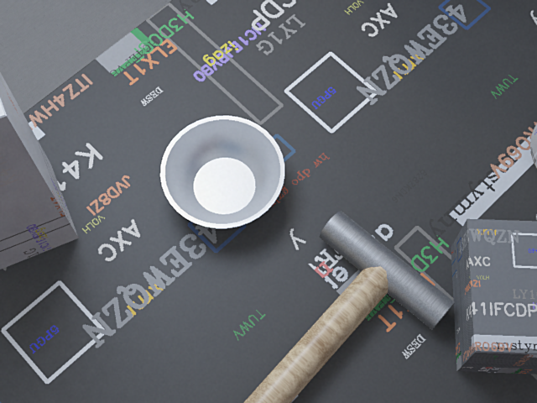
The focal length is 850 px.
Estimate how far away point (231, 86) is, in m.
0.723
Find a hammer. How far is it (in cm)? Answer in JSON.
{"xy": [351, 307], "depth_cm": 61.9}
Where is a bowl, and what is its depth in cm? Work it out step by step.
Location: (222, 172)
Opposite edges: (161, 172), (284, 172)
Span in pixels = 284 - 161 = 123 px
Physical span ≈ 9.5 cm
Depth = focal length × physical span / span in pixels = 850 × 9.5 / 123 = 65.7 cm
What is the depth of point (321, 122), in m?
0.709
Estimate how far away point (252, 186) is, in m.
0.681
